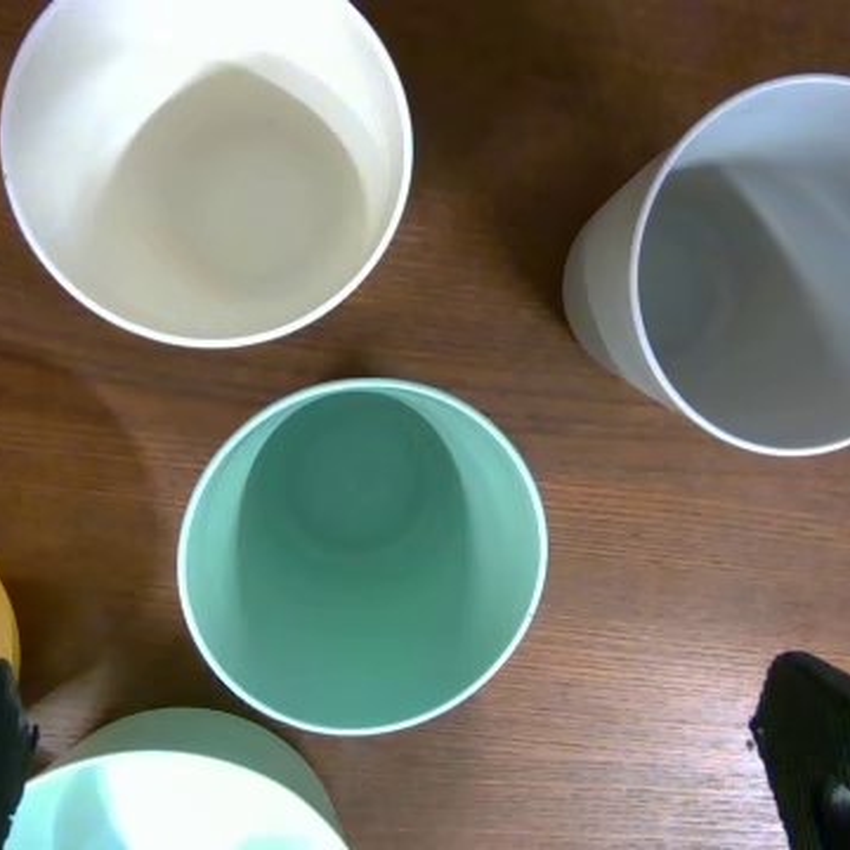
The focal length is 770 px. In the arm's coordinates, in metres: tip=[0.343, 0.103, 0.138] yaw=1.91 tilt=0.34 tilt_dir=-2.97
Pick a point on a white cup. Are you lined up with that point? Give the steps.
White cup: pixel (773, 263)
Where the gripper would land: (370, 480)
Gap right in the picture ≈ 0.117 m
Gap up in the picture ≈ 0.067 m
Picture right, in the arm's axes = (cos(yaw), sin(yaw)) = (cos(1.91), sin(1.91)) = (-0.333, 0.943)
Picture up, in the arm's axes = (-sin(yaw), cos(yaw)) = (-0.943, -0.333)
Move = gap right × picture right + gap up × picture up = 0.117 × (-0.333, 0.943) + 0.067 × (-0.943, -0.333) = (-0.102, 0.088) m
Target = tip + move = (0.343, 0.103) + (-0.102, 0.088) = (0.241, 0.191) m
Distance to move = √((-0.102)² + 0.088²) = 0.135 m
Lined up (within 0.02 m)? 0.135 ≥ 0.02, so no
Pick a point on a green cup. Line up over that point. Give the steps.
Green cup: pixel (364, 534)
Where the gripper would land: (370, 480)
Gap right in the picture ≈ -0.002 m
Gap up in the picture ≈ -0.017 m
Picture right, in the arm's axes = (cos(yaw), sin(yaw)) = (cos(1.91), sin(1.91)) = (-0.333, 0.943)
Picture up, in the arm's axes = (-sin(yaw), cos(yaw)) = (-0.943, -0.333)
Move = gap right × picture right + gap up × picture up = -0.002 × (-0.333, 0.943) + (-0.017) × (-0.943, -0.333) = (0.017, 0.004) m
Target = tip + move = (0.343, 0.103) + (0.017, 0.004) = (0.360, 0.107) m
Distance to move = √(0.017² + 0.004²) = 0.017 m
Lined up to begin with (within 0.02 m)? 0.017 < 0.02, so yes
